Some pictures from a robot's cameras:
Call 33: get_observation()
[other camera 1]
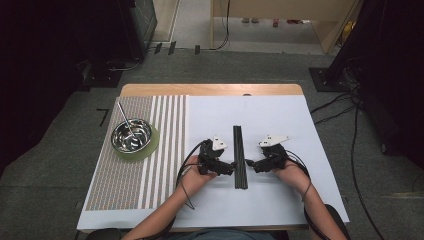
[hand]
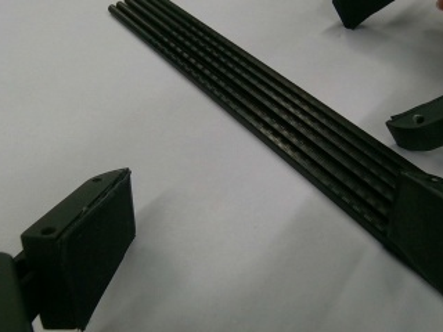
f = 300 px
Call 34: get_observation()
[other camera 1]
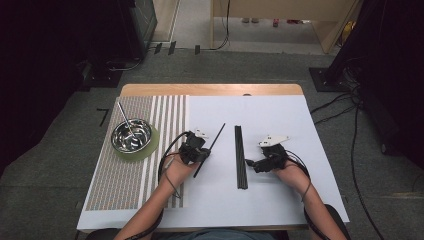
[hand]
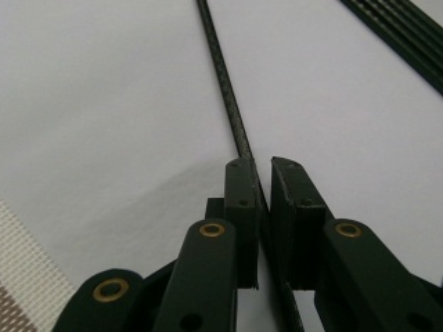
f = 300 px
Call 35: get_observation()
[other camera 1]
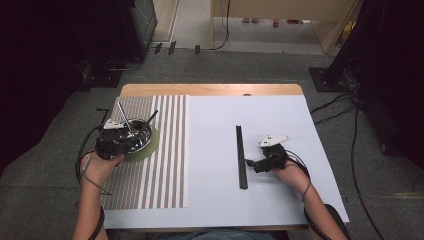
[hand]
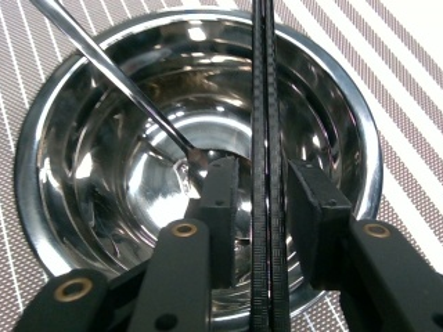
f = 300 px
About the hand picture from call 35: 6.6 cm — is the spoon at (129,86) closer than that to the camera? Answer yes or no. No
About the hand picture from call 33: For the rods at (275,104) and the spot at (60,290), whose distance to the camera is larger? The rods at (275,104)
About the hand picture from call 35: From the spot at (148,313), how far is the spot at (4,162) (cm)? 16.0 cm
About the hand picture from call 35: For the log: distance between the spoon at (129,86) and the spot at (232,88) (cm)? 5.3 cm
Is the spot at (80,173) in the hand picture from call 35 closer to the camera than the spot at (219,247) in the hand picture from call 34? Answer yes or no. No
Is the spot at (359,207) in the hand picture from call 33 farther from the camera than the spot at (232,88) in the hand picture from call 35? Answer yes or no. No
